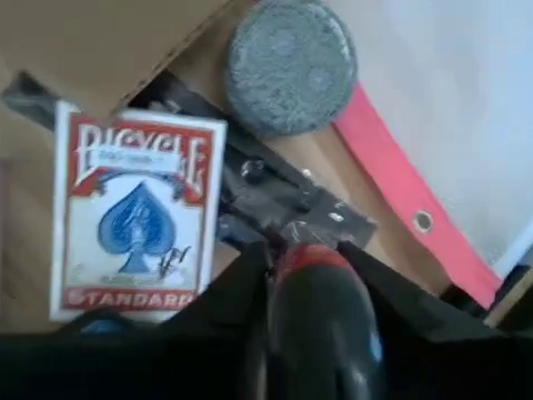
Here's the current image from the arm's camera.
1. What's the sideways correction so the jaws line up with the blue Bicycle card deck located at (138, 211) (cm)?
About 7.1 cm to the left, I think.
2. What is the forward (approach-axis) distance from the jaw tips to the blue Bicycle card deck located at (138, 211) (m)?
That'd be 0.049 m.
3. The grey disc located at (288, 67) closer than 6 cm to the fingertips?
no
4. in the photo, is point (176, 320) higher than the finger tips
No.
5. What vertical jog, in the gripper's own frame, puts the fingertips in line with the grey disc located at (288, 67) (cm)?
Move 5.5 cm up.
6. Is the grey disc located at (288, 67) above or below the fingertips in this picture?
In the picture, the grey disc located at (288, 67) is above the fingertips.
